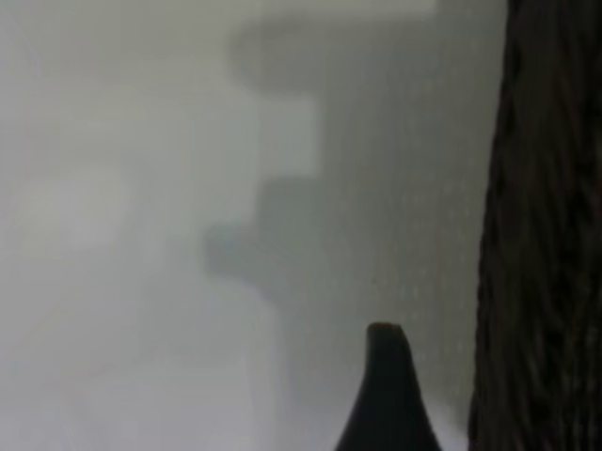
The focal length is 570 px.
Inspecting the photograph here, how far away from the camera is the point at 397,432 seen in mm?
85

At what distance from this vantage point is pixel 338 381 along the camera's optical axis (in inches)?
10.87

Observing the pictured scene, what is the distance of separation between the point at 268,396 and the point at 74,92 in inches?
6.57

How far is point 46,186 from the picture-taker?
0.875 ft

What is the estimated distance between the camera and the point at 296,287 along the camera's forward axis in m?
0.269

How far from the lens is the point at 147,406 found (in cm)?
28.4

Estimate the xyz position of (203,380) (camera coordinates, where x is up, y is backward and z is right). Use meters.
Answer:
(-0.072, -0.280, -0.050)

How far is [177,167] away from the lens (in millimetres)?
262

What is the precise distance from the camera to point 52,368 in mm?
283

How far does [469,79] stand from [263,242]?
0.378 feet

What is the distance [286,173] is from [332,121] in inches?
1.21

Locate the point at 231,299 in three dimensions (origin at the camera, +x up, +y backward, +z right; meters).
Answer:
(-0.032, -0.271, -0.036)

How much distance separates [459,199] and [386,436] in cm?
18.7

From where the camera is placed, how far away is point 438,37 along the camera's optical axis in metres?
0.246

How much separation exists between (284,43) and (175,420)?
0.610 feet

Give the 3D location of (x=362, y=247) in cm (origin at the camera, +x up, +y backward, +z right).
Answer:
(-0.7, -26.3, 2.5)

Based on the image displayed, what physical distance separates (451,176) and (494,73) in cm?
4.6

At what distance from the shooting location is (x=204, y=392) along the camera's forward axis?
281 millimetres
